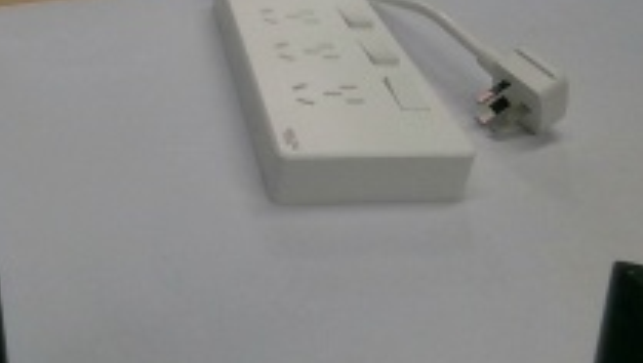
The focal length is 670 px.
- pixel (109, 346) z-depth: 0.202 metres
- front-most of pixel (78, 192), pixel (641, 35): pixel (78, 192)
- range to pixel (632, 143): 0.370 metres
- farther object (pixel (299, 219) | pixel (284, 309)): pixel (299, 219)
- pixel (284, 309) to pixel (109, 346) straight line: 0.062 metres
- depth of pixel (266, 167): 0.286 metres
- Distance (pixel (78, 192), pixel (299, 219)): 0.092 metres
